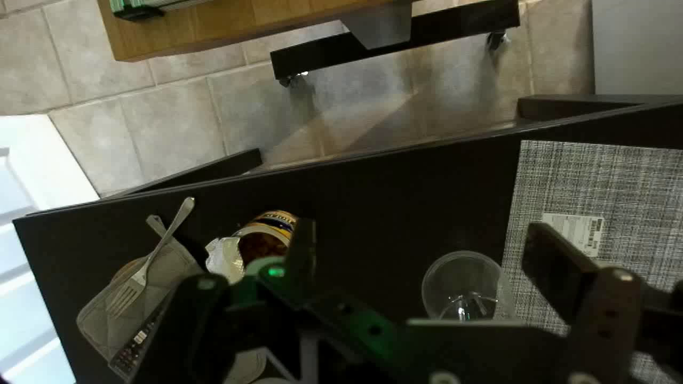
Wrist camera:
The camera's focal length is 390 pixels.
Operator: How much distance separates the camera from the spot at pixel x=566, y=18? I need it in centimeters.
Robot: Relative to the camera, the spot at pixel x=566, y=18 sits at a depth of 100.8 centimeters.
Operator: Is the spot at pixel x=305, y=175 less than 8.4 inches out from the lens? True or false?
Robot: False.
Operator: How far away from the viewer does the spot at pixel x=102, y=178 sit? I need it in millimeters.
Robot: The spot at pixel x=102, y=178 is at a depth of 1337 millimeters.
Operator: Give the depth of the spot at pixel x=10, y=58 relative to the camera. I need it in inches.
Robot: The spot at pixel x=10, y=58 is at a depth of 50.3 inches.
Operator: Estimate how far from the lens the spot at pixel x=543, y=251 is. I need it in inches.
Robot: Measured from the camera, the spot at pixel x=543, y=251 is 5.7 inches away.
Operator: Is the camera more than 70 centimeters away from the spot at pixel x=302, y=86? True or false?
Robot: True.
